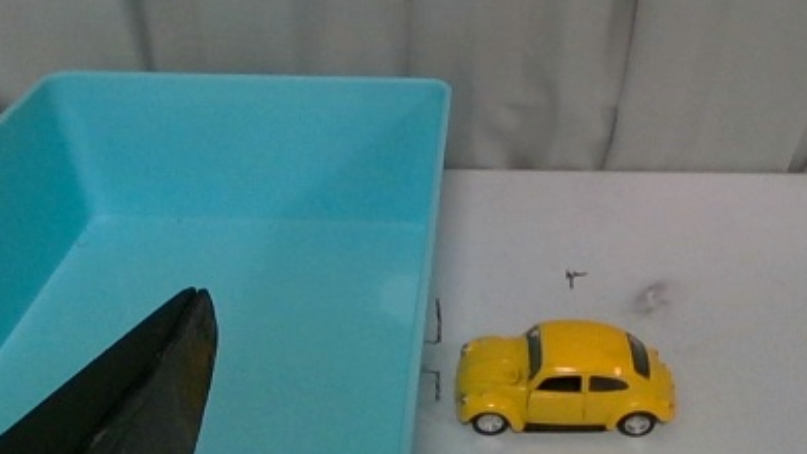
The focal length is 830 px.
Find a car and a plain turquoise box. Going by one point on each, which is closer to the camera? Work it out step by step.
Car: at (576, 372), depth ≈ 37.3 cm
Plain turquoise box: at (118, 190), depth ≈ 51.7 cm
Depths: 37.3 < 51.7
Answer: car
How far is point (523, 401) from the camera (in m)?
0.378
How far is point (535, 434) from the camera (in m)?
0.392
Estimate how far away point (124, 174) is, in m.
0.511
